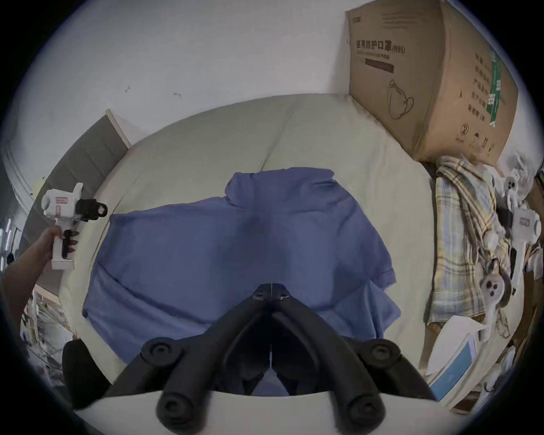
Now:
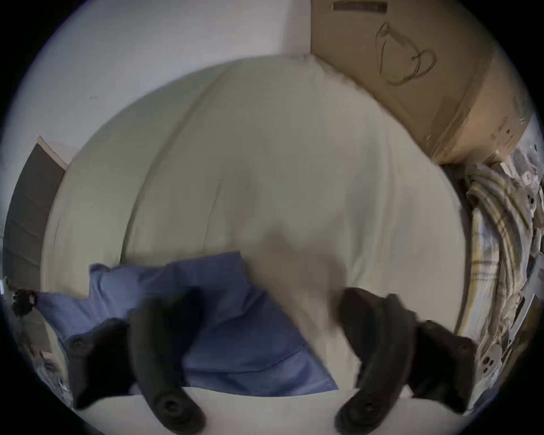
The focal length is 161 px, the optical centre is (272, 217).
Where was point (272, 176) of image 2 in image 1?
[336, 153]
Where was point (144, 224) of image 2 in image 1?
[277, 162]
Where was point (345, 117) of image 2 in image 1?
[366, 137]
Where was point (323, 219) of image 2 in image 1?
[356, 166]
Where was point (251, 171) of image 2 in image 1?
[327, 151]
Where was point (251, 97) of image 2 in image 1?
[320, 124]
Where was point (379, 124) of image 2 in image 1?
[383, 141]
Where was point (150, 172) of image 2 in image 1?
[273, 145]
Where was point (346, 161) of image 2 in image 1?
[364, 152]
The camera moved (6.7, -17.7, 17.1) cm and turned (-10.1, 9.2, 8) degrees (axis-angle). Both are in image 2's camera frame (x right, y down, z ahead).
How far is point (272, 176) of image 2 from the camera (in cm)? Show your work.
In image 1: (336, 153)
Lens distortion: too large to triangulate
Estimated depth ~ 13.4 cm
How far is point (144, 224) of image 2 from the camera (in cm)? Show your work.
In image 1: (277, 162)
Lens distortion: too large to triangulate
Estimated depth ~ 12.7 cm
